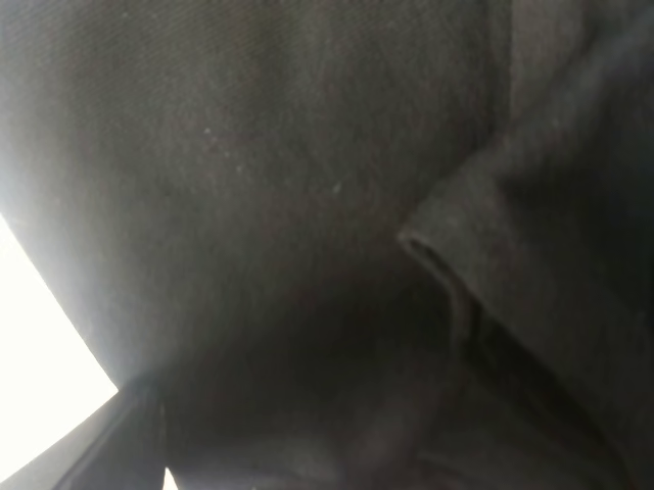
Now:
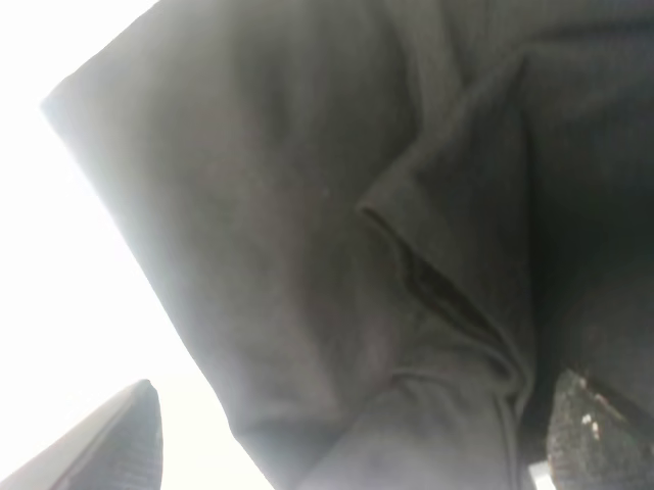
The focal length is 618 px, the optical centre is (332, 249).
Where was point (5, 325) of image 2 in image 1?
out of view
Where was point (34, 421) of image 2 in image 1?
out of view
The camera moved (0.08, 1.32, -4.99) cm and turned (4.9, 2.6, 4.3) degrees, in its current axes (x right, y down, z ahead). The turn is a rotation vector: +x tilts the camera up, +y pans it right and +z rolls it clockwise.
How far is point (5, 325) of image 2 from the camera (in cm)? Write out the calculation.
Match in image 1: out of view, so can't triangulate
Estimated depth ≈ 14.8 cm
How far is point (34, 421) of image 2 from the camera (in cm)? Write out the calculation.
Match in image 1: out of view, so can't triangulate
Estimated depth ≈ 15.8 cm
